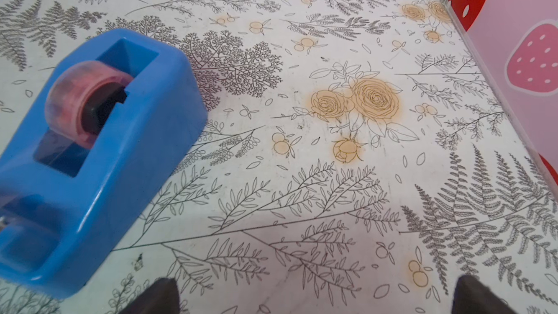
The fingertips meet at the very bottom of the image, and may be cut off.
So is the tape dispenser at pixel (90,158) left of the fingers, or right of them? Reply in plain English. The side of the gripper that the tape dispenser at pixel (90,158) is on is the left.
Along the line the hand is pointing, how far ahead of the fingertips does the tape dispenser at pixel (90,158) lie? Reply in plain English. The axial distance from the jaws to the tape dispenser at pixel (90,158) is 4.4cm.
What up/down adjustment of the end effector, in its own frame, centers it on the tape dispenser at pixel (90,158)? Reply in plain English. The up/down move of the end effector in its own frame that lines it up with the tape dispenser at pixel (90,158) is 2.4cm up.
